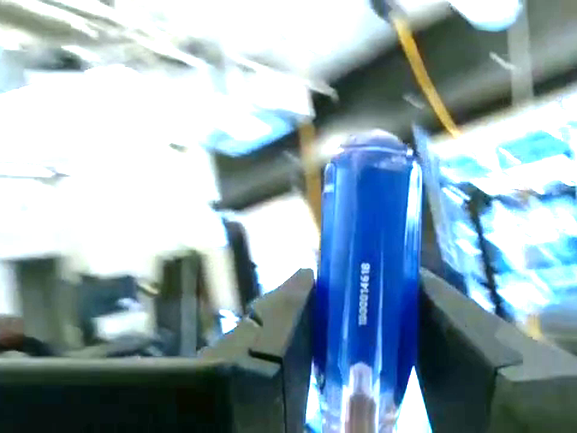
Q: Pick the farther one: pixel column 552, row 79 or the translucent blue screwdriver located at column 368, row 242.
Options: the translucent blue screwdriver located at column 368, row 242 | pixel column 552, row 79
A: pixel column 552, row 79
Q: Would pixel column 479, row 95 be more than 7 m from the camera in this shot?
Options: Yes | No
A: No
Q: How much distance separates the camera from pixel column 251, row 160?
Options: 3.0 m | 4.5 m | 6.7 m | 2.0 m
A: 4.5 m
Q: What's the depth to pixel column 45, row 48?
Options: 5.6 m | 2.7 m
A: 2.7 m
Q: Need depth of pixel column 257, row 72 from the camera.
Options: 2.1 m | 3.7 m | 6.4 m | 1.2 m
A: 3.7 m
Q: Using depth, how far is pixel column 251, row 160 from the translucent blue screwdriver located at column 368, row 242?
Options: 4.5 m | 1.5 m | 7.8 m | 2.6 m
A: 4.5 m
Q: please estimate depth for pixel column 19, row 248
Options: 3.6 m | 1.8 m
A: 3.6 m
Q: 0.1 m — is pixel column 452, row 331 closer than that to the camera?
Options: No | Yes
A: Yes
